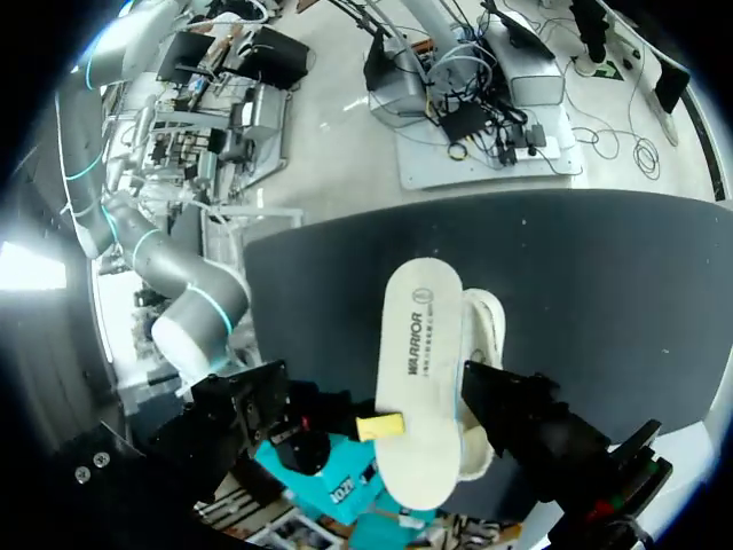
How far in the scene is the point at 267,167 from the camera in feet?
5.265

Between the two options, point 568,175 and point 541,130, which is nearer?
point 541,130

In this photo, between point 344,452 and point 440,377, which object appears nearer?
point 440,377

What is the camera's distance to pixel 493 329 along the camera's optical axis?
9.69 inches

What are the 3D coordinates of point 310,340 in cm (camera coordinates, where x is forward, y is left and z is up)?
(50.3, 13.4, -12.9)

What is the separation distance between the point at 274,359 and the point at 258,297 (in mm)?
178

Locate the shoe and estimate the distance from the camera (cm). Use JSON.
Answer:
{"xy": [487, 328], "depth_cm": 24.6}

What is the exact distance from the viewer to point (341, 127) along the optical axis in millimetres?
1245

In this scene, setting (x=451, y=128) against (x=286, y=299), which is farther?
(x=451, y=128)

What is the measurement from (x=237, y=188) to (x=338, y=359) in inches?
87.74

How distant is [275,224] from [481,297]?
161.1 cm

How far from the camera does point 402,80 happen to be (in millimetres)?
690

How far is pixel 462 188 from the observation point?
0.933 meters

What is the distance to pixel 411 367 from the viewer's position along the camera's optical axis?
0.188m

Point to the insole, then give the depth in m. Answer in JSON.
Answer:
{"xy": [419, 355], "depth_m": 0.186}

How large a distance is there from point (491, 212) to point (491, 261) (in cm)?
6.3

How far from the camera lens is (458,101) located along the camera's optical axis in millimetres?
746

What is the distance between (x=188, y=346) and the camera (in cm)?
23.7

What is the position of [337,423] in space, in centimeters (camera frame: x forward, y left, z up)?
(19.9, 3.4, -13.4)
